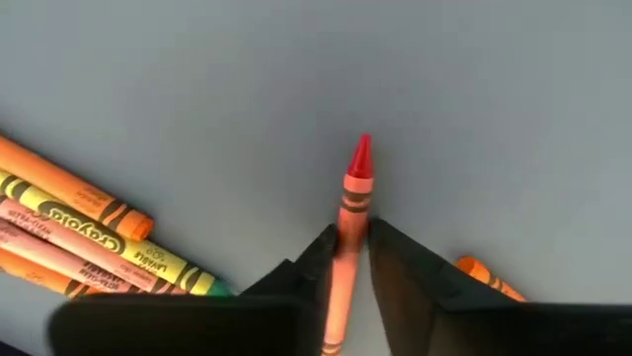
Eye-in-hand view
### How far from the spot at x=592, y=125 is the spot at x=152, y=118?
[A] 75mm
[B] 121mm
[B]

### How far from the spot at x=348, y=207 is the spot at x=379, y=83?
[A] 51mm
[B] 35mm
[B]

### How far from the spot at x=452, y=271 is the spot at x=602, y=261?
[A] 67mm
[B] 111mm
[C] 40mm
[A]

### 60mm: is the spot at x=152, y=118 farther than that from the camera?
[A] No
[B] Yes
[B]

### What's the camera's distance to the spot at x=348, y=207?
[A] 169mm
[B] 29mm
[C] 52mm
[D] 94mm
[D]

### Estimate the camera's range to the spot at x=379, y=83.
[A] 83mm
[B] 47mm
[A]

### From this vantage point, how far off is the spot at x=592, y=125?
[A] 35mm
[B] 54mm
[C] 83mm
[D] 128mm
[C]

### Which is nearer in depth, the spot at x=602, y=261 or the spot at x=452, y=271?
[A] the spot at x=602, y=261
[B] the spot at x=452, y=271
[B]

